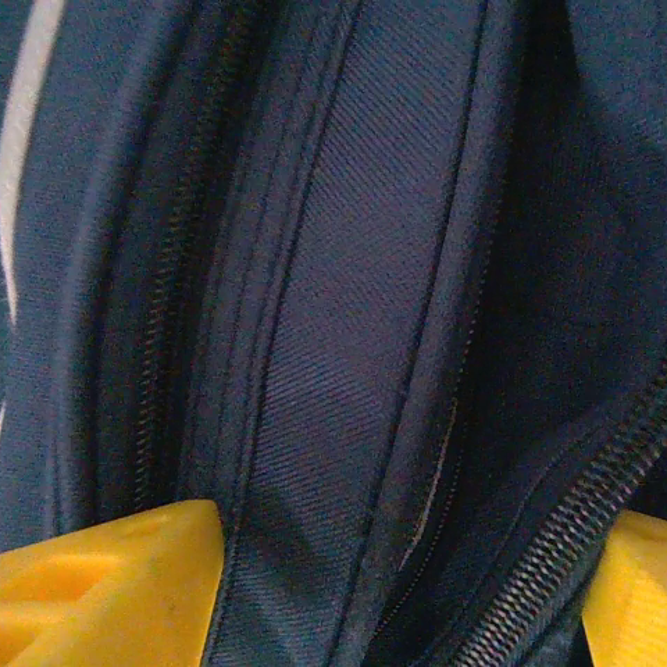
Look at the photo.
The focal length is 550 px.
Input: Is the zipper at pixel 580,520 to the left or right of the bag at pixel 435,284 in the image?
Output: right
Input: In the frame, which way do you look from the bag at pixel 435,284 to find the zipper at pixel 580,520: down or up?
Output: down
